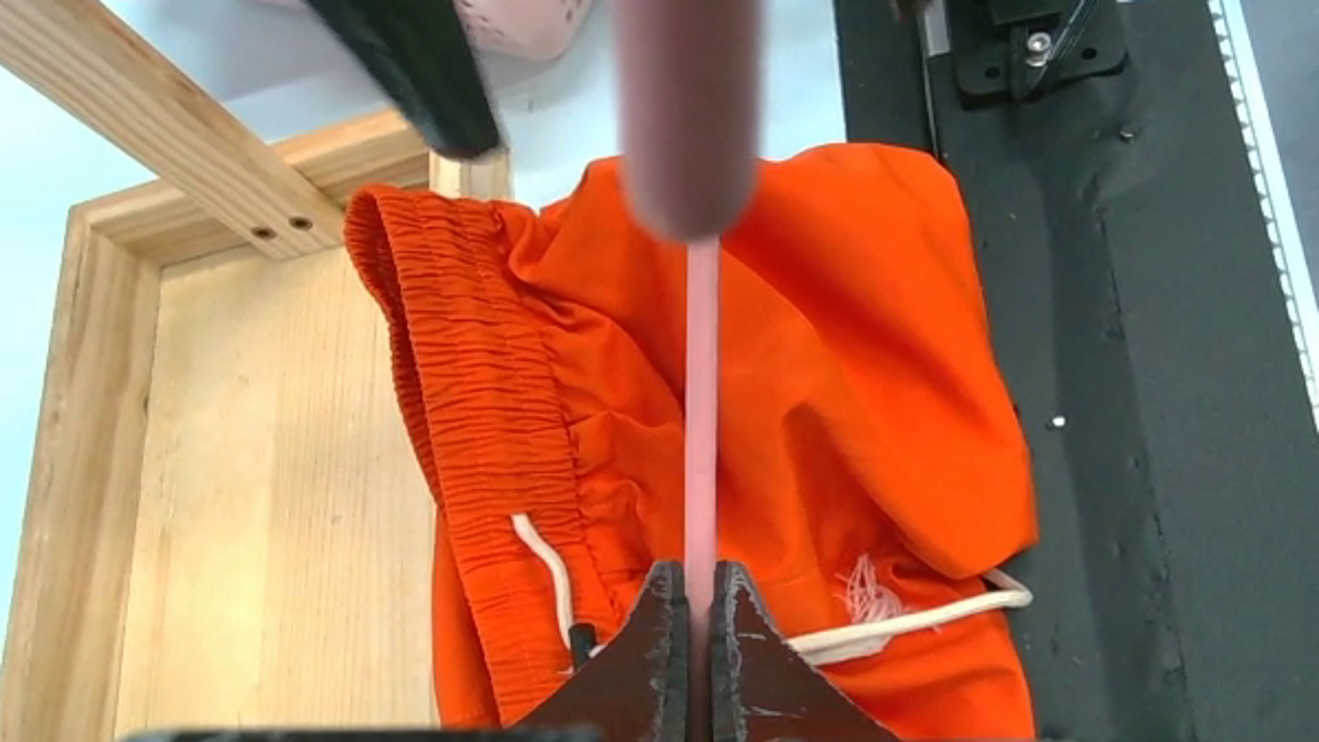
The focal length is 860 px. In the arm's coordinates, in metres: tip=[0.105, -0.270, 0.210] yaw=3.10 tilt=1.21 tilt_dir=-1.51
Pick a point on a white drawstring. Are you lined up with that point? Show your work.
White drawstring: pixel (859, 639)
Where the gripper would land if lowered straight down: (846, 680)
Gap right in the picture ≈ 0.012 m
Gap up in the picture ≈ 0.008 m
Picture right, in the arm's axes = (cos(yaw), sin(yaw)) = (cos(3.10), sin(3.10)) = (-0.999, 0.042)
Picture up, in the arm's axes = (-sin(yaw), cos(yaw)) = (-0.042, -0.999)
Move = gap right × picture right + gap up × picture up = 0.012 × (-0.999, 0.042) + 0.008 × (-0.042, -0.999) = (-0.012, -0.007) m
Goal = tip + move = (0.105, -0.270) + (-0.012, -0.007) = (0.093, -0.277) m
Distance to move = √((-0.012)² + (-0.007)²) = 0.014 m
Lined up (within 0.02 m)? 0.014 < 0.02, so yes
